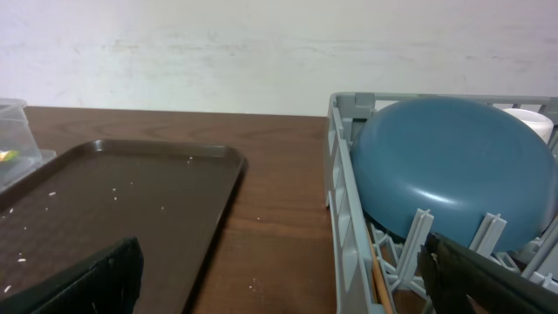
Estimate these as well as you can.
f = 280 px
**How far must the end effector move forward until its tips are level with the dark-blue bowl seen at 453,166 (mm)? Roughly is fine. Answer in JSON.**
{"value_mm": 155}

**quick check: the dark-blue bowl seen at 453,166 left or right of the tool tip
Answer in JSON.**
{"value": "right"}

